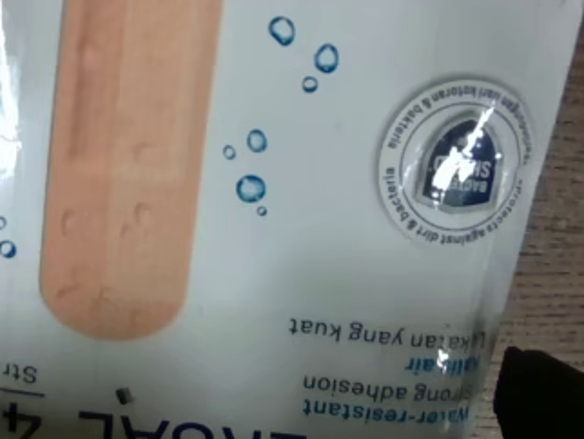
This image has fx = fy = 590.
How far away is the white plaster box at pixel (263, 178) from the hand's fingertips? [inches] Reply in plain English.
Straight-line range from the fingertips to the white plaster box at pixel (263, 178): 1.4 inches.

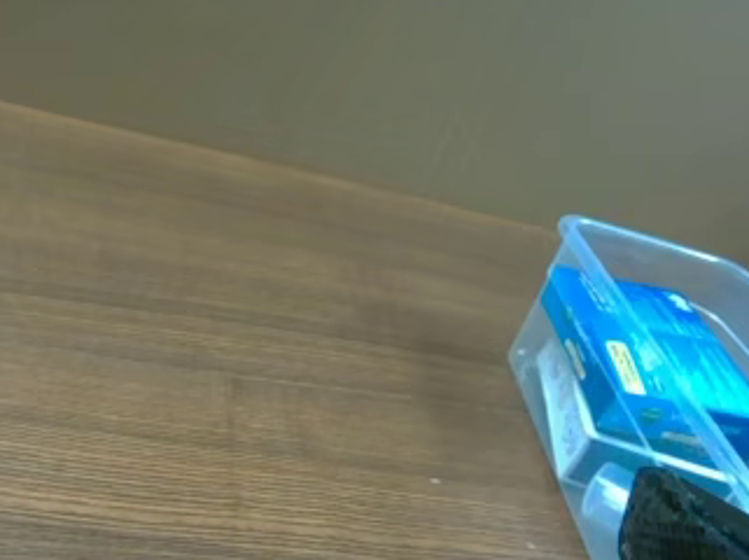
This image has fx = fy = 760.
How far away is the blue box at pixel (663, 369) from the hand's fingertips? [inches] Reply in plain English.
Straight-line range from the fingertips to the blue box at pixel (663, 369): 13.2 inches.

